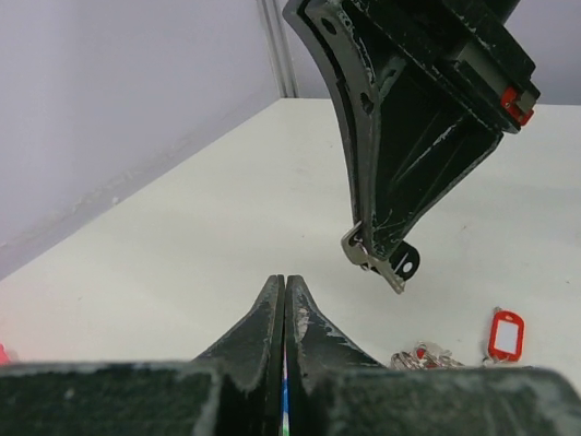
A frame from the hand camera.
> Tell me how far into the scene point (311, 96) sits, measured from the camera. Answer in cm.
93.3
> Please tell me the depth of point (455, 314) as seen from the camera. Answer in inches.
13.5
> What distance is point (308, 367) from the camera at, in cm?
7.1
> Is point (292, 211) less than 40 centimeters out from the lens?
No.
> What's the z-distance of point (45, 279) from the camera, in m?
0.527
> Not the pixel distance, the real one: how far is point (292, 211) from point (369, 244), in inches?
12.7
